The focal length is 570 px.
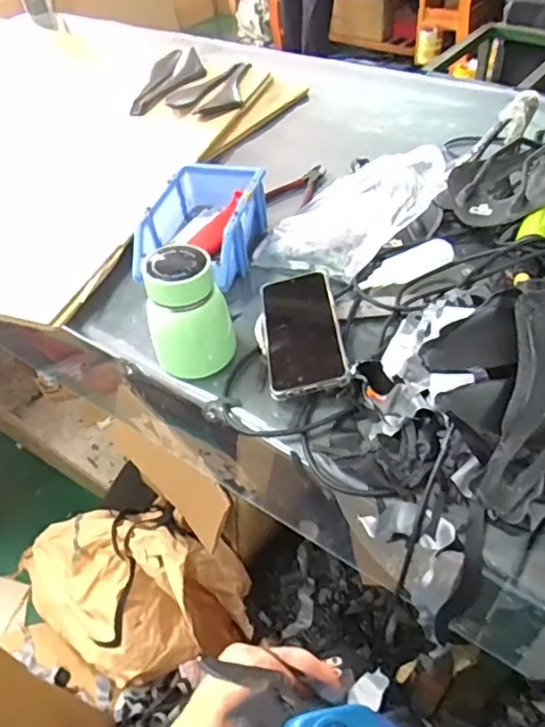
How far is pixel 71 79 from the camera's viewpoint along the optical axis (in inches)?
44.28

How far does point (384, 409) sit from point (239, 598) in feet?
2.188

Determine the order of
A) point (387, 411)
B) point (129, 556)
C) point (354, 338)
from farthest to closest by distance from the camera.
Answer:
point (129, 556) > point (354, 338) > point (387, 411)

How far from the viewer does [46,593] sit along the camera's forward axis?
120.9cm

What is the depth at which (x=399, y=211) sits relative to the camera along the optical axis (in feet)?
2.008

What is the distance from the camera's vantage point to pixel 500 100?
2.942 feet

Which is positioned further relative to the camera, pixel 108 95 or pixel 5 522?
pixel 5 522

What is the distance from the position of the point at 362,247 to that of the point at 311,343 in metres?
0.151

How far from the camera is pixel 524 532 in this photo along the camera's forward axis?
1.453 ft

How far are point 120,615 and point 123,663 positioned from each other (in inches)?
3.73

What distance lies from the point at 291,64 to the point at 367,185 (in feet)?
1.927

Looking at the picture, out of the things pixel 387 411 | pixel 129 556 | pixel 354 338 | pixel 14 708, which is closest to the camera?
pixel 387 411

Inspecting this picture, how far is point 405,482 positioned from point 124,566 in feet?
2.481

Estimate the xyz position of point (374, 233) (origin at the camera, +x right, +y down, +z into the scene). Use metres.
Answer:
(0.115, -0.146, 0.634)

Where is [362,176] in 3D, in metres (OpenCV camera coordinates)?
(0.102, -0.214, 0.646)

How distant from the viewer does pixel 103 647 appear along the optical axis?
1.094m

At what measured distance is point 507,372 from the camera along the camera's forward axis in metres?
0.459

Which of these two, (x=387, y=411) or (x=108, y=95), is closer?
(x=387, y=411)

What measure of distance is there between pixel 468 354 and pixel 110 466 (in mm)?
1052

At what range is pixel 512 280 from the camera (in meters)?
0.615

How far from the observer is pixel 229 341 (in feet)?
1.935

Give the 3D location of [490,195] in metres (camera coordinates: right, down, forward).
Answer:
(0.280, -0.217, 0.729)

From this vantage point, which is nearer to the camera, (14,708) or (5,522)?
(14,708)
